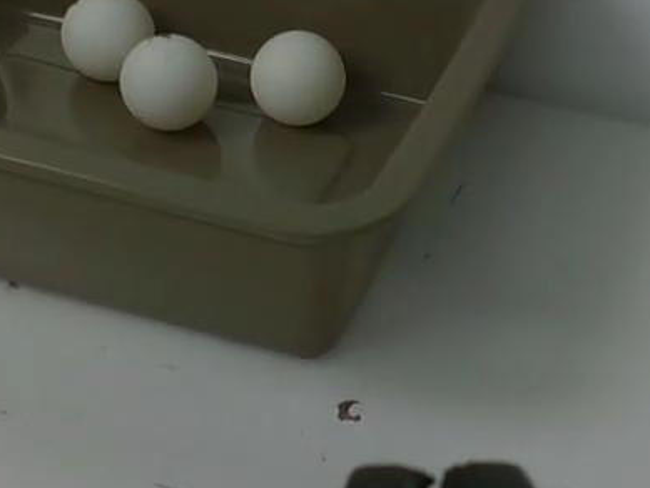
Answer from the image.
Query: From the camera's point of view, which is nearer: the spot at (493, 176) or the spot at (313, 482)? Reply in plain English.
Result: The spot at (313, 482), I think.
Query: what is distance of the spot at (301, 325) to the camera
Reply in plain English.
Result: 0.525 m or so.
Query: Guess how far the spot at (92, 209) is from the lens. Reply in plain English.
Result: Around 0.507 m.
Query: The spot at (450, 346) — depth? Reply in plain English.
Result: About 0.552 m.
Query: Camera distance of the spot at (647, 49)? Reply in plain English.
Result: It's 0.640 m away.
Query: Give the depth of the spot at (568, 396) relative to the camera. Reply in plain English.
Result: Looks like 0.534 m.
